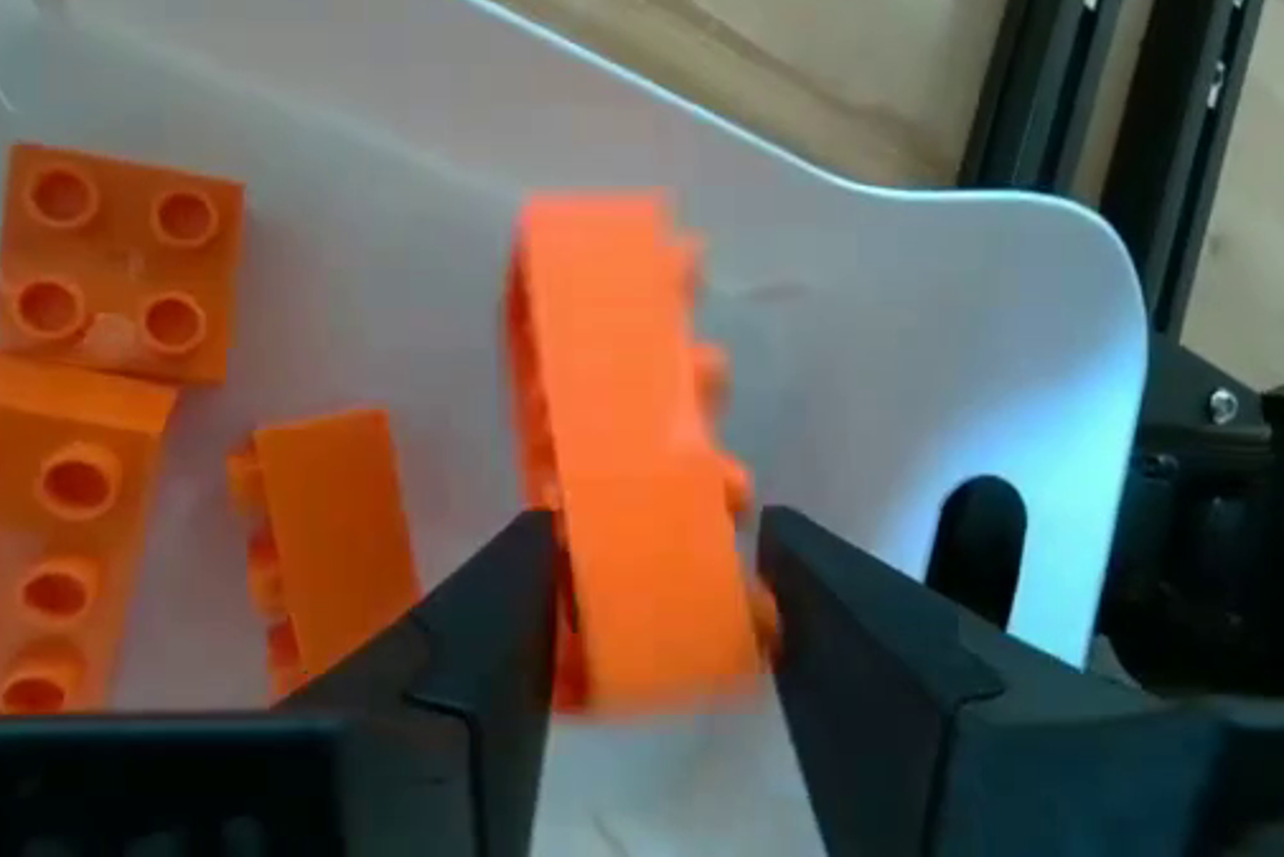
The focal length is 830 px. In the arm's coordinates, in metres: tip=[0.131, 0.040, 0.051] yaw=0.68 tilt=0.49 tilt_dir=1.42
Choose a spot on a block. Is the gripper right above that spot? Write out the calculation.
Block: pixel (631, 476)
Going straight down, the gripper lands at: (666, 544)
Error right in the picture ≈ -0.010 m
Error up in the picture ≈ 0.010 m
Picture right, in the arm's axes = (cos(yaw), sin(yaw)) = (cos(0.68), sin(0.68)) = (0.778, 0.629)
Picture up, in the arm's axes = (-sin(yaw), cos(yaw)) = (-0.629, 0.778)
Move = error right × picture right + error up × picture up = -0.010 × (0.778, 0.629) + 0.010 × (-0.629, 0.778) = (-0.014, 0.001) m
New position = tip + move = (0.131, 0.040) + (-0.014, 0.001) = (0.117, 0.041) m
Length of the move = √((-0.014)² + 0.001²) = 0.014 m
Lined up (within 0.02 m)? 0.014 < 0.02, so yes
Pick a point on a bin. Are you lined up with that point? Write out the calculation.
Bin: pixel (878, 298)
Going straight down, the gripper lands at: (666, 544)
Error right in the picture ≈ 0.067 m
Error up in the picture ≈ 0.038 m
Picture right, in the arm's axes = (cos(yaw), sin(yaw)) = (cos(0.68), sin(0.68)) = (0.778, 0.629)
Picture up, in the arm's axes = (-sin(yaw), cos(yaw)) = (-0.629, 0.778)
Move = error right × picture right + error up × picture up = 0.067 × (0.778, 0.629) + 0.038 × (-0.629, 0.778) = (0.028, 0.072) m
New position = tip + move = (0.131, 0.040) + (0.028, 0.072) = (0.159, 0.112) m
Length of the move = √(0.028² + 0.072²) = 0.077 m
Lined up (within 0.02 m)? 0.077 ≥ 0.02, so no
